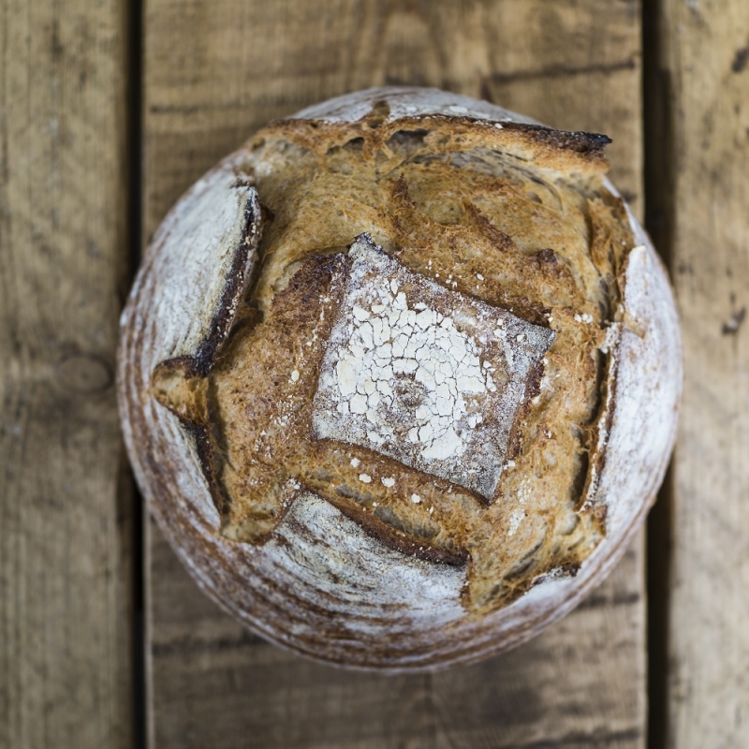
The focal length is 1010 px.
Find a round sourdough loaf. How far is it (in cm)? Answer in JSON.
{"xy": [400, 378], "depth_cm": 37.8}
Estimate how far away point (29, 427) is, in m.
0.52
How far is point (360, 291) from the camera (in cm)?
38.0
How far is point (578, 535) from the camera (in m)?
0.41
